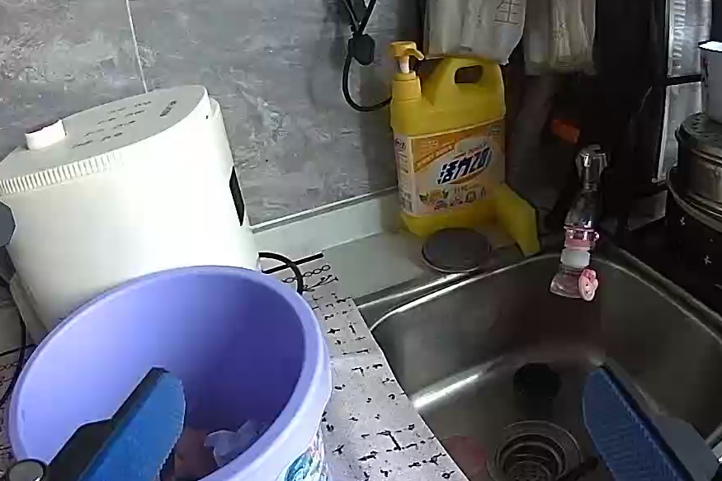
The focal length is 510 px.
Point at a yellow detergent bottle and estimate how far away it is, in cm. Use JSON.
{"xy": [447, 120], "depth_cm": 56.8}
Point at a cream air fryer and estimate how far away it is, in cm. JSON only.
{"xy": [126, 188], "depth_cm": 31.2}
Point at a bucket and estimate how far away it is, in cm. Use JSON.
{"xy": [246, 344], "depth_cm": 34.0}
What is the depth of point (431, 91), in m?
0.561
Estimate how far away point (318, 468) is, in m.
0.276
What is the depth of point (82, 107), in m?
0.477
